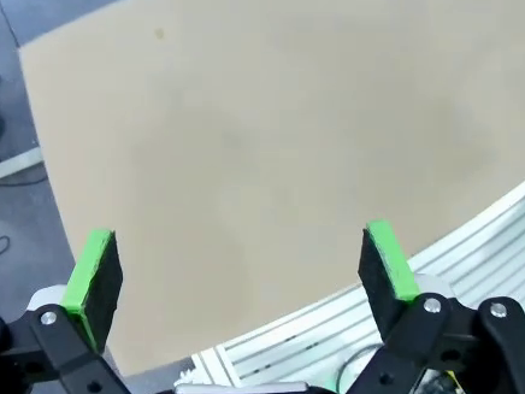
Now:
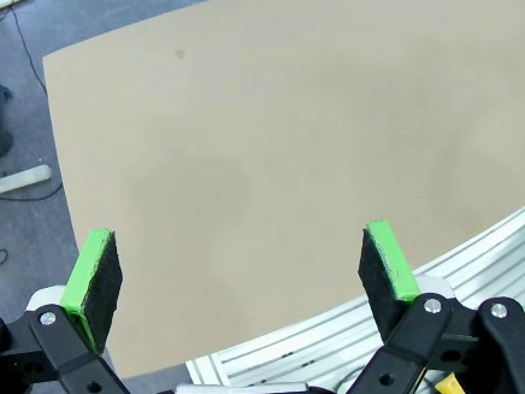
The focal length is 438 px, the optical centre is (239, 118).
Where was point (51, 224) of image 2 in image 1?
[49, 207]
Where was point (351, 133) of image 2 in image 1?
[344, 109]
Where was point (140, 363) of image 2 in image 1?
[141, 358]
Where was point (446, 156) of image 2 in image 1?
[445, 129]
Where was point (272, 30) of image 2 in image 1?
[256, 3]
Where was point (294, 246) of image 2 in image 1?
[290, 233]
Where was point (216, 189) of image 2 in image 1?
[206, 178]
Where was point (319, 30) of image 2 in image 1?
[306, 0]
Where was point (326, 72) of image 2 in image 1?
[316, 46]
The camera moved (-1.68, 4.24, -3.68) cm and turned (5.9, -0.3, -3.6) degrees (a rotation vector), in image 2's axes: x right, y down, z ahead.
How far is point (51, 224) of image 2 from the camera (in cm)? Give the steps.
Same point in image 1: (49, 207)
Lens distortion: too large to triangulate
Estimated depth ~ 153.5 cm
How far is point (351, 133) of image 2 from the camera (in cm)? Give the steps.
Same point in image 1: (344, 109)
Lens distortion: small
Without the rotation = (344, 109) rotated by (-5.9, 0.3, 3.6) degrees = (346, 161)
Disparity in y = 161 - 133 = 28 px
Pixels from centre = 161 - 118 = 43 px
Depth = (focal length * move down - pixels from centre * move ahead) / disparity = (438 * 4.24 - 43 * (-3.68)) / 28 = (1857.12 - (-158.24)) / 28 = 2015.36 / 28 = 72.0 cm
